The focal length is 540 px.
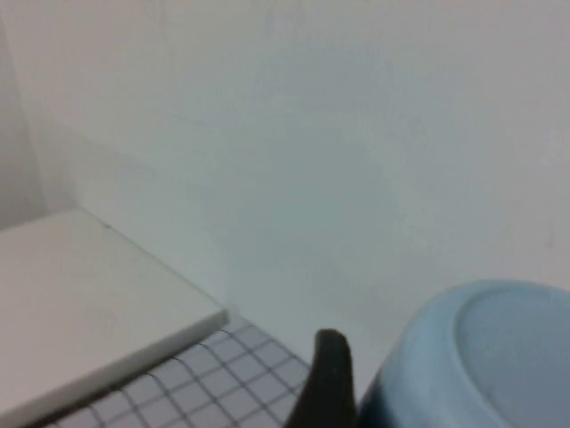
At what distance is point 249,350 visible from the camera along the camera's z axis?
68.9 centimetres

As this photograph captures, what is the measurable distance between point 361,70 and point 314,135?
0.09m

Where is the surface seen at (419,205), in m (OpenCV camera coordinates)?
(0.114, -0.012, 0.435)

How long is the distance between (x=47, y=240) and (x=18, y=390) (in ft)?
1.44

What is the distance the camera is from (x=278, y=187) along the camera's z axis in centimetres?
56.7

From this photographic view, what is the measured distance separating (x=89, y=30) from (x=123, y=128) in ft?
0.46

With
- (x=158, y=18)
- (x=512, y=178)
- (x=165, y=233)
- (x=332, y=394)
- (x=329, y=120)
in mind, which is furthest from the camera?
(x=165, y=233)

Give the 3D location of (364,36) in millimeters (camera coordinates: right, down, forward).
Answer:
(66, -140, 409)

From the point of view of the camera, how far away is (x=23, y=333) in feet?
2.57

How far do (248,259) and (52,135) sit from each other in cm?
57.5

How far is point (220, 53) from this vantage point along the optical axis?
0.56 metres

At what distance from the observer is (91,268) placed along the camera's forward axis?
93.3cm

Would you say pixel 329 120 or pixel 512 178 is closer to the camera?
pixel 512 178

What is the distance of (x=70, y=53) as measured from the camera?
2.741ft

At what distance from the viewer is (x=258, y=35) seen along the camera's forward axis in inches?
19.70

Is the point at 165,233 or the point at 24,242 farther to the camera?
the point at 24,242

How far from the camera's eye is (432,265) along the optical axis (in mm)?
446
